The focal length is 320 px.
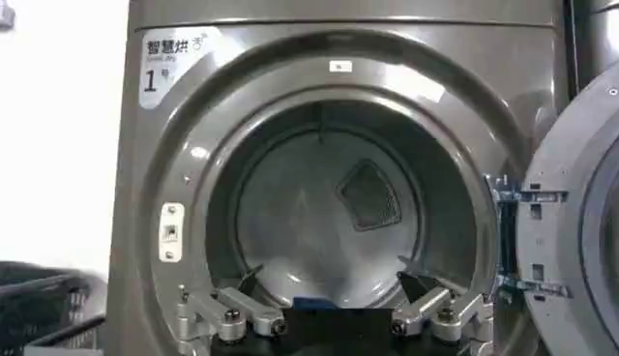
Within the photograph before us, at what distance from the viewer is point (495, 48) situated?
7.55 inches

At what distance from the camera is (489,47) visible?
19.2cm
